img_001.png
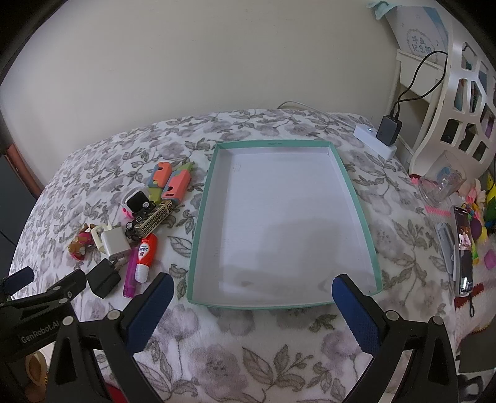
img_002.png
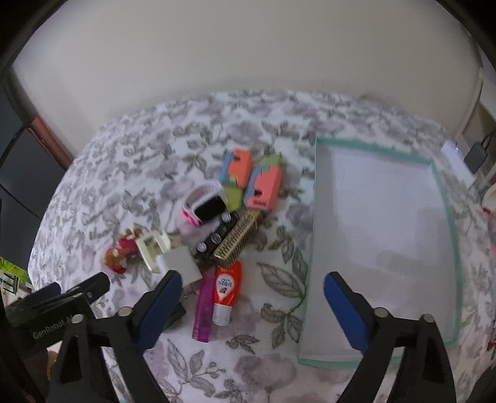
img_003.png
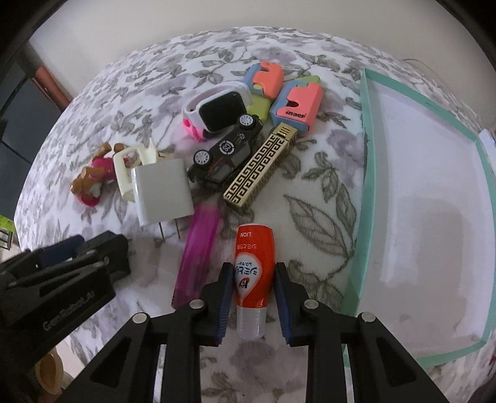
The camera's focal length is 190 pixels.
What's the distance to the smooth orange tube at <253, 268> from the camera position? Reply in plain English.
The camera is 0.108 metres from the smooth orange tube at <253, 268>.
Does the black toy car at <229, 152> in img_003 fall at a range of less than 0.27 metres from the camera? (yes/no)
Yes.
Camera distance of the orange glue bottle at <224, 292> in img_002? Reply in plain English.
Looks like 0.187 metres.
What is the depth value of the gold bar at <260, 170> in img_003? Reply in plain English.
The camera is 0.129 metres from the gold bar at <260, 170> in img_003.
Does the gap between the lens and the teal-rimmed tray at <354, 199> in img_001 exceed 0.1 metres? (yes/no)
Yes.
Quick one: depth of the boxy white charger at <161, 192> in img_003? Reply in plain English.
Depth: 0.117 metres.
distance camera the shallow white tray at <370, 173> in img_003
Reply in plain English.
That's 0.116 metres.
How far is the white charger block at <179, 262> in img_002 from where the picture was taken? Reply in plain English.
About 0.193 metres from the camera.
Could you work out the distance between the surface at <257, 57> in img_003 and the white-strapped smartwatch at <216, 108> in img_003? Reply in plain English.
approx 0.179 metres
